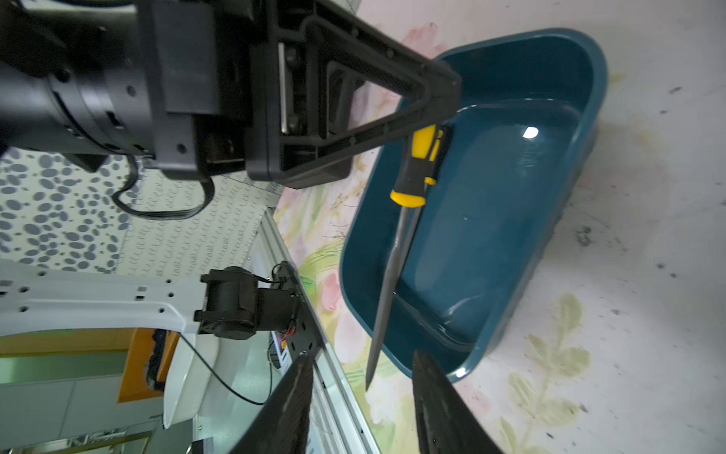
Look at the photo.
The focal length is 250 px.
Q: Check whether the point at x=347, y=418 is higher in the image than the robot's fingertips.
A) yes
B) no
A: B)
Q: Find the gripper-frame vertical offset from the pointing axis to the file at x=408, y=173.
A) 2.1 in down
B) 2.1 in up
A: B)
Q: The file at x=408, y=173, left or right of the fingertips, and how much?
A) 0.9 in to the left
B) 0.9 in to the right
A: B)
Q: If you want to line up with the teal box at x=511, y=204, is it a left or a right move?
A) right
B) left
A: A)
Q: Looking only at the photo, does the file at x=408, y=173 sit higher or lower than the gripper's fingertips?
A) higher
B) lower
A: A)
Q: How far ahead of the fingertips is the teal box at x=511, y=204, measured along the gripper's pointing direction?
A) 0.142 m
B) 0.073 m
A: A)
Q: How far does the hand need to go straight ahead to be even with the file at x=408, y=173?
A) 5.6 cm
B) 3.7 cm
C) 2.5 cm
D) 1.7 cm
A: A)
